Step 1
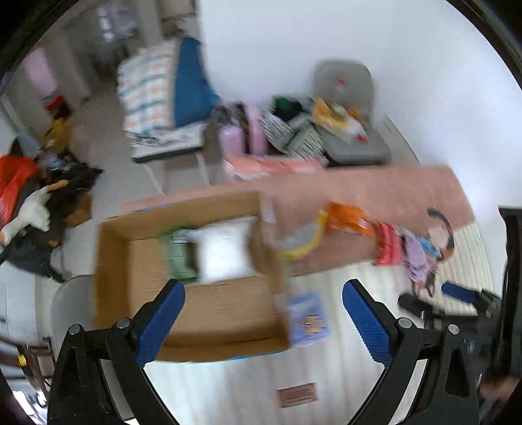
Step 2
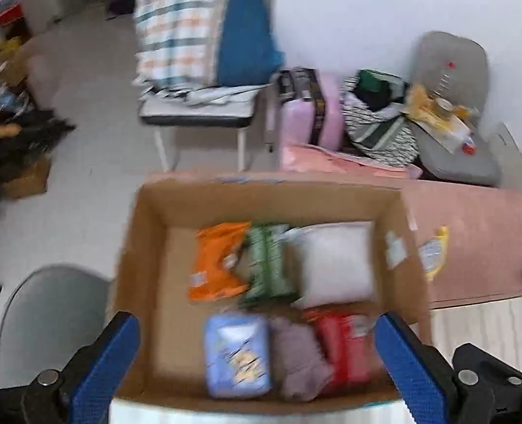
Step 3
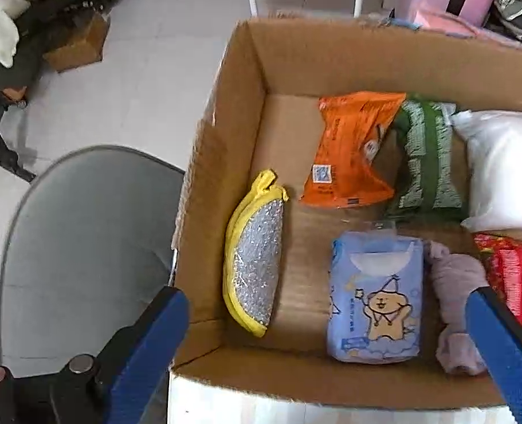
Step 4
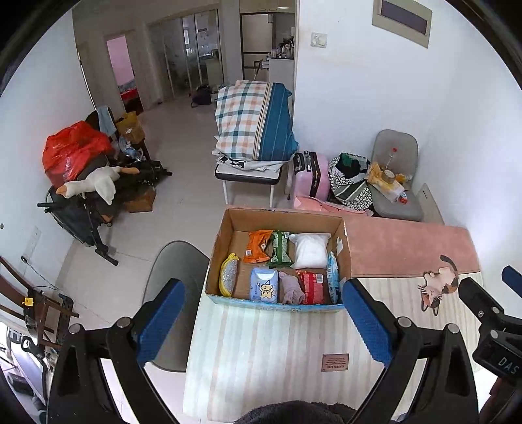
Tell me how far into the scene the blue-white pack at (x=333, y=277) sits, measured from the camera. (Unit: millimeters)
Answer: 471 mm
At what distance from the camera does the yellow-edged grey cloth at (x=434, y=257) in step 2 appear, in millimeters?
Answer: 405 mm
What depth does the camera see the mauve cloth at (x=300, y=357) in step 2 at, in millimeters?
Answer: 287 mm
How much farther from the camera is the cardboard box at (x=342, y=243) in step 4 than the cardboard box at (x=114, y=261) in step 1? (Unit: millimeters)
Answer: 174 mm
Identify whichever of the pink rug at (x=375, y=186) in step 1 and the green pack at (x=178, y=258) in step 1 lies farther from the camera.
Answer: the pink rug
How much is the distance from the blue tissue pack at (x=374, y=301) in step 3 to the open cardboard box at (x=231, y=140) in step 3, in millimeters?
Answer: 155 mm
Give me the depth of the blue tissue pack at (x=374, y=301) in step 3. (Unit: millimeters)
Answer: 235 mm
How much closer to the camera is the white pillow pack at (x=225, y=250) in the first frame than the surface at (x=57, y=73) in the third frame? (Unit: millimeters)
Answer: 1020 mm
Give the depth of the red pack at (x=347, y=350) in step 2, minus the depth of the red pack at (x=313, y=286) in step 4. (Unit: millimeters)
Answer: -162 mm
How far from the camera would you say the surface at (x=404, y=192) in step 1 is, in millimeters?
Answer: 443 mm
